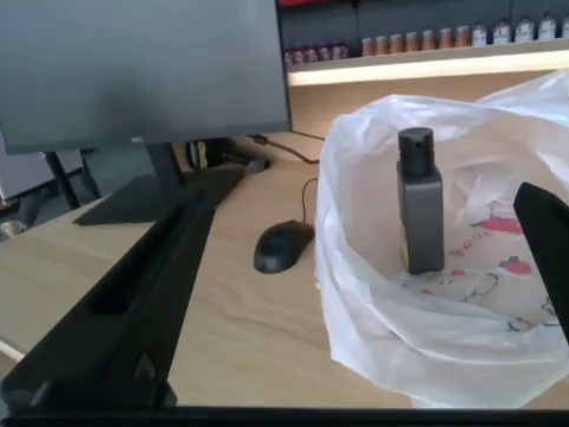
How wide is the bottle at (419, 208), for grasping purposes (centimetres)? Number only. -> 3.7
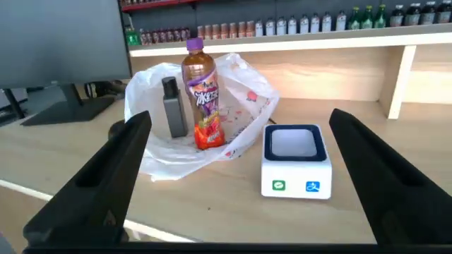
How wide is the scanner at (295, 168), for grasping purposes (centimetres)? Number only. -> 9.5
